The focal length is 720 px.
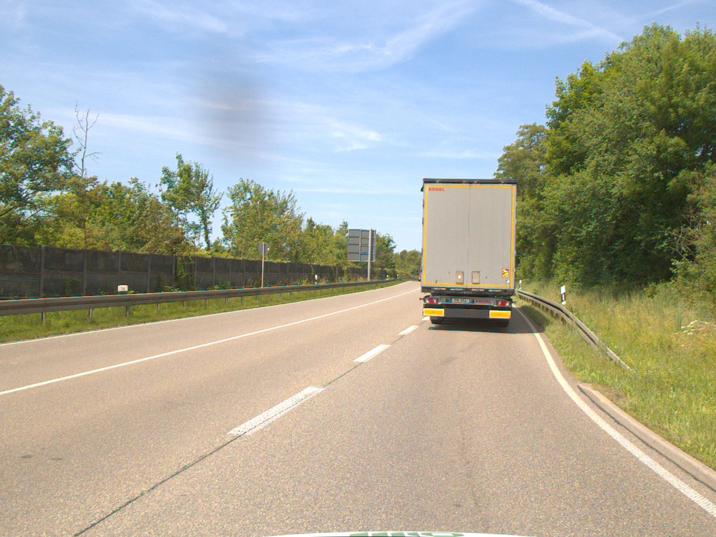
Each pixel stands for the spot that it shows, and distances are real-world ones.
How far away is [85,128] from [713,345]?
74.1 ft

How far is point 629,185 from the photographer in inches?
1139

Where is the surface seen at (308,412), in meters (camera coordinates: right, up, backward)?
(-0.54, -1.49, -7.82)

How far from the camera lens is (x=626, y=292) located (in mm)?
33184

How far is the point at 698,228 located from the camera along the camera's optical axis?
24.8 meters

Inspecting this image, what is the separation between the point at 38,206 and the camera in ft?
69.9

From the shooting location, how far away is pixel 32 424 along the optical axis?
23.5 feet

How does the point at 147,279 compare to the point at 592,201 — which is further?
the point at 592,201

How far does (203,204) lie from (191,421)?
4343 cm

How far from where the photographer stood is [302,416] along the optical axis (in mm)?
7628

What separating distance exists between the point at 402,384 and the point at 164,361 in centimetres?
458

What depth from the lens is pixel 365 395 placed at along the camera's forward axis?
29.8 feet

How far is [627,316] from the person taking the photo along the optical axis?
72.3 feet

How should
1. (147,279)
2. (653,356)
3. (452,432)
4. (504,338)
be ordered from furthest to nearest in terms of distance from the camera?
(147,279)
(504,338)
(653,356)
(452,432)

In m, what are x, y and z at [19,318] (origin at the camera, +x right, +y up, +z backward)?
(-7.76, -1.11, -16.71)

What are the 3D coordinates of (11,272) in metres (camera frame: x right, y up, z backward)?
(-8.60, -0.10, -18.08)

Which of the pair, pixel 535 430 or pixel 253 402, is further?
pixel 253 402

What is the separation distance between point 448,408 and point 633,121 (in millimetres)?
24837

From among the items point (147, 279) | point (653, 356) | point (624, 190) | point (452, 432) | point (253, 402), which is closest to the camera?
point (452, 432)

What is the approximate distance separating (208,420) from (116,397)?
199cm

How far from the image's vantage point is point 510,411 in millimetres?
8323

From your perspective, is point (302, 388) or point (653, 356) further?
point (653, 356)

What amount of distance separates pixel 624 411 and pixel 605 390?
162 centimetres
